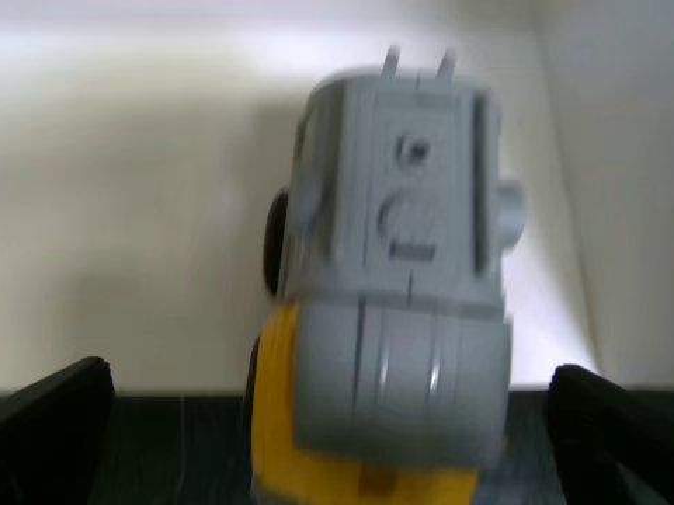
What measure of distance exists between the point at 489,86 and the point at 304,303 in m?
0.136

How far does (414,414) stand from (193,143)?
12.3 cm

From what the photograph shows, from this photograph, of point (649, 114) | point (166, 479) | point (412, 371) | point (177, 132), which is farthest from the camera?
point (166, 479)

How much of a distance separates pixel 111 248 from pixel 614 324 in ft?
0.534

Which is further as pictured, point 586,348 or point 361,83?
point 586,348

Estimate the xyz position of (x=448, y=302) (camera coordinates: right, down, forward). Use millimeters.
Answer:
(19, 9, 82)

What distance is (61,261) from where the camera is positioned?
14.4 centimetres

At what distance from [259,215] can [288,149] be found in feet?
0.089

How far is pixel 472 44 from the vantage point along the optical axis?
7.14 inches

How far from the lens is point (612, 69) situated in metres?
0.147

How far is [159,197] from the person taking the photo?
6.01 inches

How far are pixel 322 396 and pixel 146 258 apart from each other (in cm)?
9.4

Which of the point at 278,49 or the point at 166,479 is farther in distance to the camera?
the point at 166,479

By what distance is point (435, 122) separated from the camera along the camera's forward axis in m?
0.090

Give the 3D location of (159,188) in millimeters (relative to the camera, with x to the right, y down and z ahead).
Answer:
(-62, -22, 153)

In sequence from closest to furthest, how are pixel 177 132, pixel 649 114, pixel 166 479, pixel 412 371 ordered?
pixel 412 371, pixel 649 114, pixel 177 132, pixel 166 479

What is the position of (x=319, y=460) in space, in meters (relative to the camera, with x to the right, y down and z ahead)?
(-0.004, 0.042, 0.092)

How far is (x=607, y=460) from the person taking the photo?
0.268 ft

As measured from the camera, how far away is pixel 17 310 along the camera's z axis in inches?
5.45

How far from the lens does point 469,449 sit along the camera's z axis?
79 millimetres

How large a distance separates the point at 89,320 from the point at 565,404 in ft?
0.437

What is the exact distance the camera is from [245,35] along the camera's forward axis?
0.173 meters

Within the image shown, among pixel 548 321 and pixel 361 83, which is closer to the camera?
pixel 361 83
